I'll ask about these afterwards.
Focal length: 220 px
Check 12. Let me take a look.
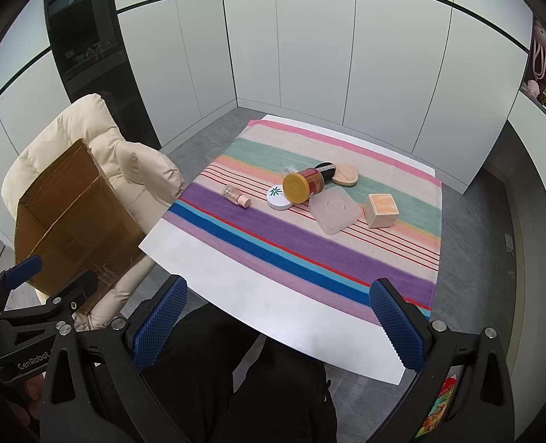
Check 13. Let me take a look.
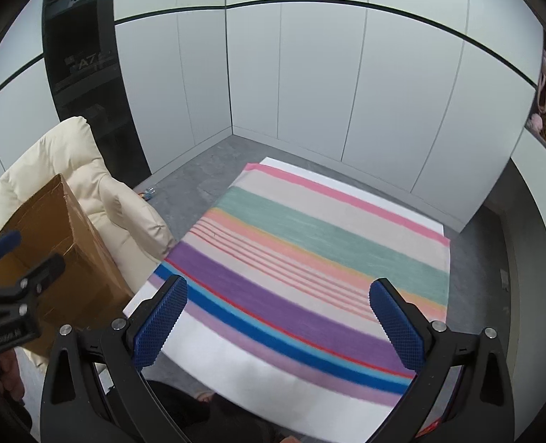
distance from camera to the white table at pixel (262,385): 258 mm.
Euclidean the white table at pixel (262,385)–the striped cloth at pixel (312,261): 239 mm.
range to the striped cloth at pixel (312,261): 400 mm.
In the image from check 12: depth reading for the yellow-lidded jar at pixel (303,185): 378 mm.
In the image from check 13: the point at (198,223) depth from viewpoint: 454 mm.
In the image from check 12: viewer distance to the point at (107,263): 355 mm.
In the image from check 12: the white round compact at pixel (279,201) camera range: 418 mm.
